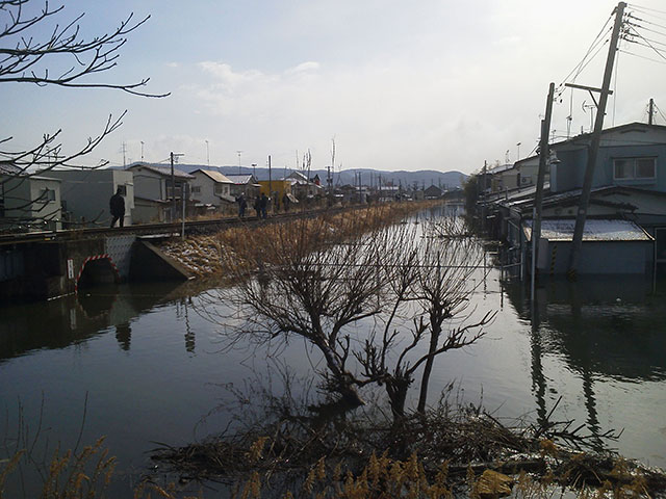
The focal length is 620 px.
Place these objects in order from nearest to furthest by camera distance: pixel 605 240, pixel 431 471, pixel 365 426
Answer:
1. pixel 431 471
2. pixel 365 426
3. pixel 605 240

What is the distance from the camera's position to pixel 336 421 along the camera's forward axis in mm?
10977

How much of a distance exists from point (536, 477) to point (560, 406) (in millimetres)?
4183

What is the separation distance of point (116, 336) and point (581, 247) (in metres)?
19.6

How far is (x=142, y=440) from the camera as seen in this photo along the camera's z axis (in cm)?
1034

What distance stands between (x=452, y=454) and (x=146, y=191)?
50.4 meters

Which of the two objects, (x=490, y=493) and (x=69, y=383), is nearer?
(x=490, y=493)

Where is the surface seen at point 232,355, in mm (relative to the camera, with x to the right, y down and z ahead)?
(-2534, 2665, 15555)

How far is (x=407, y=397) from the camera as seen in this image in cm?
1205

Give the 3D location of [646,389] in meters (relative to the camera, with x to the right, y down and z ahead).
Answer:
(6.39, 2.85, 12.55)

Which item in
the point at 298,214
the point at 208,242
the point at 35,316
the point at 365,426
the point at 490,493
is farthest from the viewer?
the point at 208,242

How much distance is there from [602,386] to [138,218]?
134 feet

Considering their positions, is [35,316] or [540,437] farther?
[35,316]

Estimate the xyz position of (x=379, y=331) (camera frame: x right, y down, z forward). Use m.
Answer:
(1.31, 2.32, 17.48)

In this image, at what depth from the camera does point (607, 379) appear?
1333cm

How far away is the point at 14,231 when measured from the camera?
4.60 m

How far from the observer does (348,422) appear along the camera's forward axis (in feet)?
35.6

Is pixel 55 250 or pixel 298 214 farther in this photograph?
pixel 55 250

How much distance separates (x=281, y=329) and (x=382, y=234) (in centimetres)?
259

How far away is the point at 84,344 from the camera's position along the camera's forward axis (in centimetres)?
1769

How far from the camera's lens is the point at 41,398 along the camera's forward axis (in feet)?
42.0

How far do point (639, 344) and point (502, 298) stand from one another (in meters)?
6.15

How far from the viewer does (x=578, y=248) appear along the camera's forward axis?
25938mm
